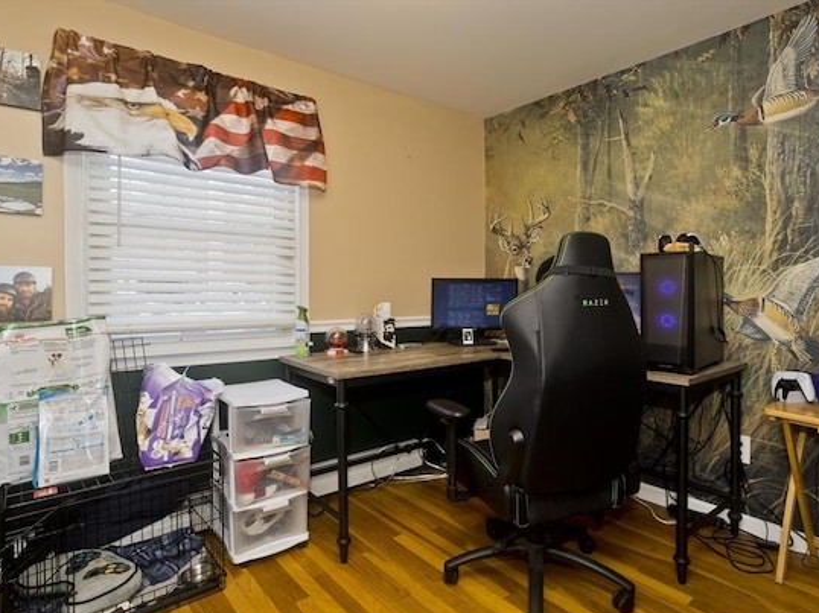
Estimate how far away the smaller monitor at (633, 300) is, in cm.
256.2
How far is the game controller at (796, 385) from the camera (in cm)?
207.8
